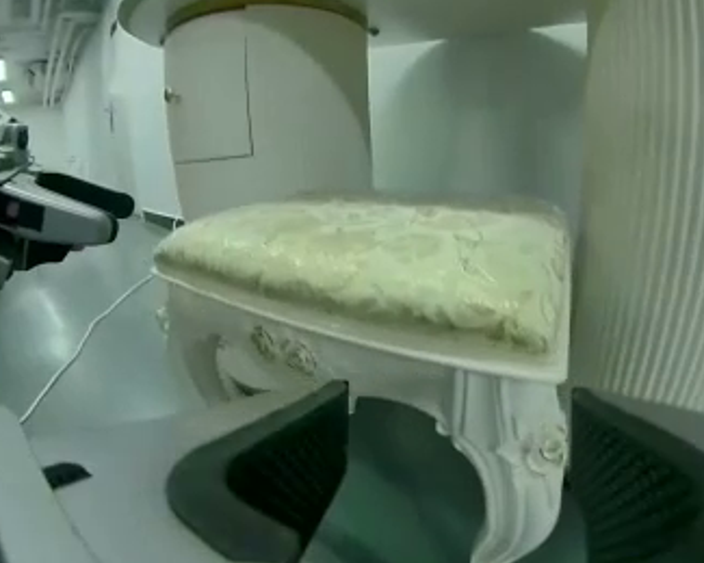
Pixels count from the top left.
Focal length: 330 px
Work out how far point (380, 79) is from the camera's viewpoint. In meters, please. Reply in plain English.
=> The camera sees point (380, 79) at a depth of 0.781 m.
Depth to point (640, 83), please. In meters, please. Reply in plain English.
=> The distance from the camera to point (640, 83) is 0.171 m.
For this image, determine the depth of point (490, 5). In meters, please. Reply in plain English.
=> Relative to the camera, point (490, 5) sits at a depth of 0.404 m.
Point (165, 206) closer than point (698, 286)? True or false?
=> false
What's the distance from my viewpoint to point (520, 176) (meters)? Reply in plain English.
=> From where the picture was taken, point (520, 176) is about 0.629 m away.
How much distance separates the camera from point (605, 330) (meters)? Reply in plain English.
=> Point (605, 330) appears at a camera distance of 0.288 m.
